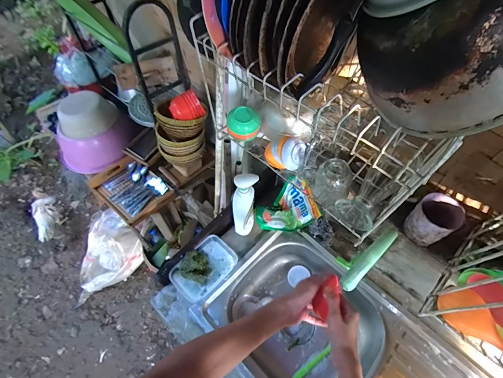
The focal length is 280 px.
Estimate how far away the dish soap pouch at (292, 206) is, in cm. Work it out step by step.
Opposite edges: (256, 222), (310, 189)
Real size: about 19.0 cm
Size in pixels = sqrt((310 - 256)^2 + (222 - 189)^2) = 63 px
Depth = focal length * real size / size in pixels = 280 * 19.0 / 63 = 84.4 cm
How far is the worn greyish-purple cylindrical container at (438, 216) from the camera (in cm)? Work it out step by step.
Opposite edges: (412, 241), (454, 199)
Real size: about 12.8 cm
Size in pixels = sqrt((454 - 412)^2 + (241 - 199)^2) = 59 px
Depth = focal length * real size / size in pixels = 280 * 12.8 / 59 = 60.7 cm
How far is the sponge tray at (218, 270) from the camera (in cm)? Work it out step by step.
Opposite edges: (227, 244), (179, 292)
Real size: about 19.1 cm
Size in pixels = sqrt((227 - 179)^2 + (292 - 244)^2) = 68 px
Depth = focal length * real size / size in pixels = 280 * 19.1 / 68 = 78.6 cm
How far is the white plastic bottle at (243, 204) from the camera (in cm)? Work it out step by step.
Opposite edges: (246, 173), (240, 235)
Real size: about 17.2 cm
Size in pixels = sqrt((246 - 240)^2 + (235 - 173)^2) = 62 px
Depth = focal length * real size / size in pixels = 280 * 17.2 / 62 = 77.7 cm
